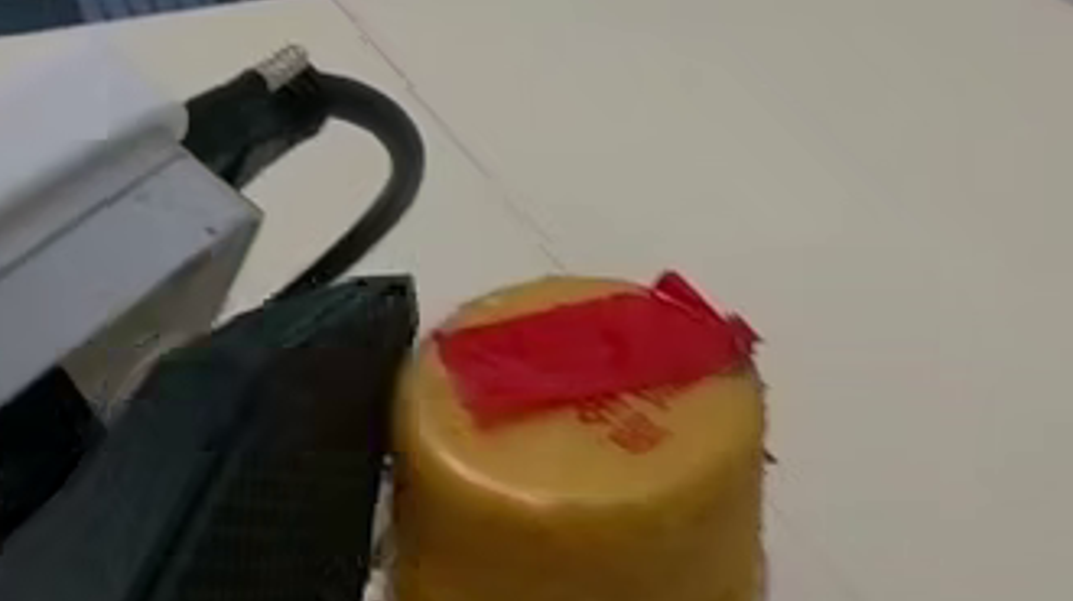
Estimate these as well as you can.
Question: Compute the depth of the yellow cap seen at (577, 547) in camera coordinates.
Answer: About 84 millimetres.

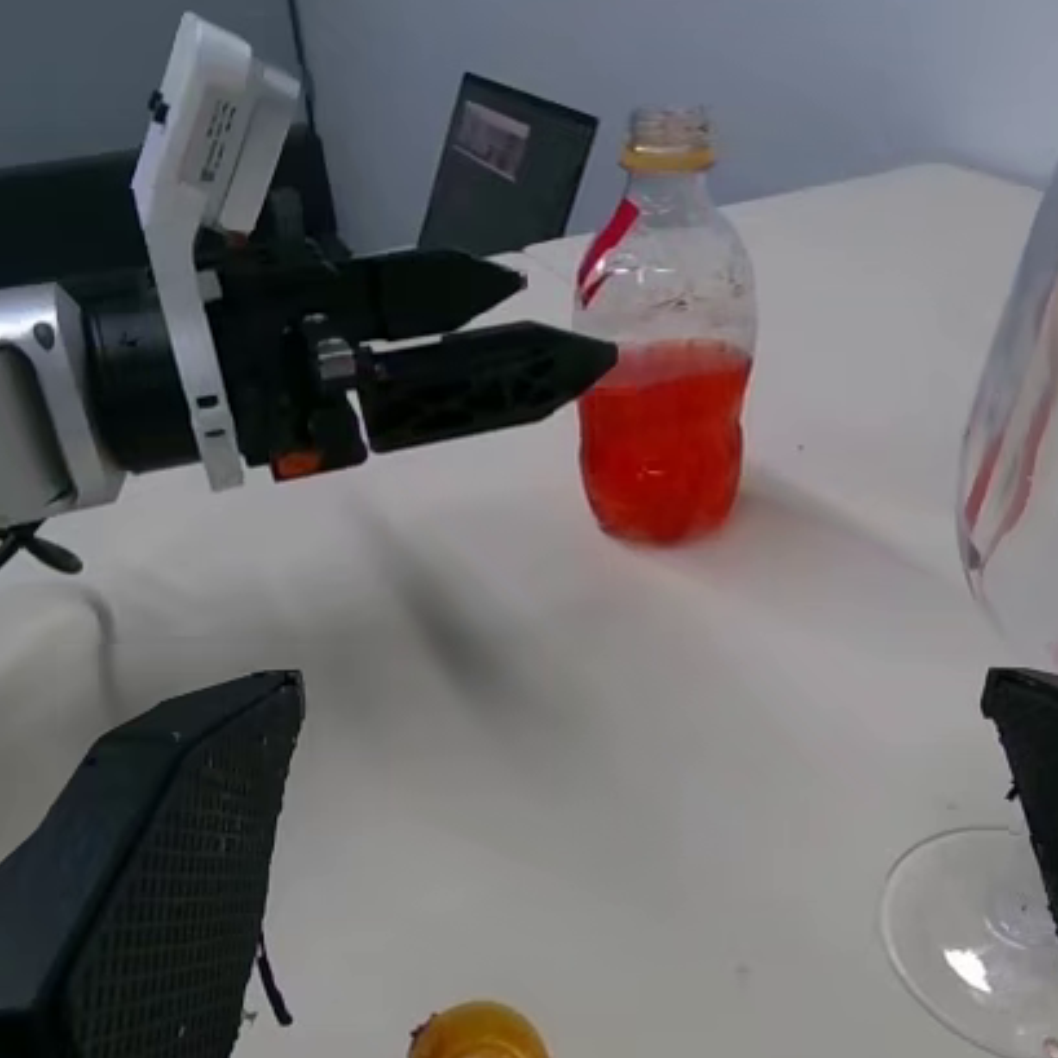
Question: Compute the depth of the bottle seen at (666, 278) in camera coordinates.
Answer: About 335 millimetres.

